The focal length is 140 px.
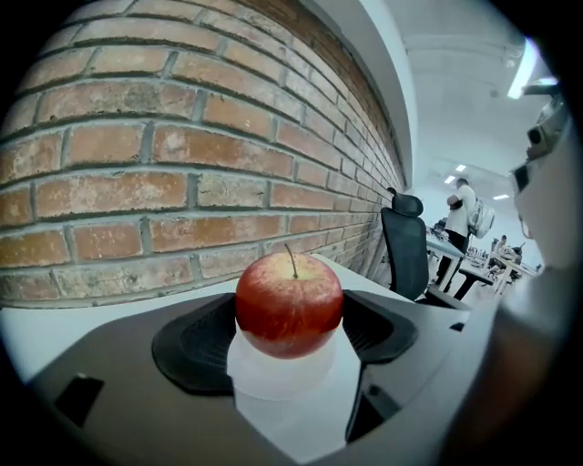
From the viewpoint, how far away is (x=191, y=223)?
16.4cm

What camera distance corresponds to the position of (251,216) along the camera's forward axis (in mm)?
227

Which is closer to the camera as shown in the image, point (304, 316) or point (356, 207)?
point (304, 316)

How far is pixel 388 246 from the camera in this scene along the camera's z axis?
0.610 meters

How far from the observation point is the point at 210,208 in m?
0.177

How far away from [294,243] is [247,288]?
0.261 metres

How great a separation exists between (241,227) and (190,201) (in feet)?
0.289

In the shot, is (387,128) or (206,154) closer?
(206,154)

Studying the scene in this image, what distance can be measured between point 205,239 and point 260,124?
0.649 feet

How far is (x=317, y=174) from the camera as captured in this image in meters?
0.309

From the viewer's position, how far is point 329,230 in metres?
0.428

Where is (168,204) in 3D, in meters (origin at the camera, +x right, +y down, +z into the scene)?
(-0.154, -0.034, 0.136)

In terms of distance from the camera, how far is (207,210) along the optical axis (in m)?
0.174

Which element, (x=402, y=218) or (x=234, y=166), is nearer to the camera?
(x=234, y=166)

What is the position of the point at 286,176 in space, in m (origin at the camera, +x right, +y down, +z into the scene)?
(-0.009, -0.106, 0.250)

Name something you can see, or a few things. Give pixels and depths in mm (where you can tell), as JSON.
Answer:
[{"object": "plate", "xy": [282, 383]}, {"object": "apple", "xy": [290, 306], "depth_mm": 61}]

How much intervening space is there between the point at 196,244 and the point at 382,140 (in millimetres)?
915

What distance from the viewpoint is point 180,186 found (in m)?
0.141
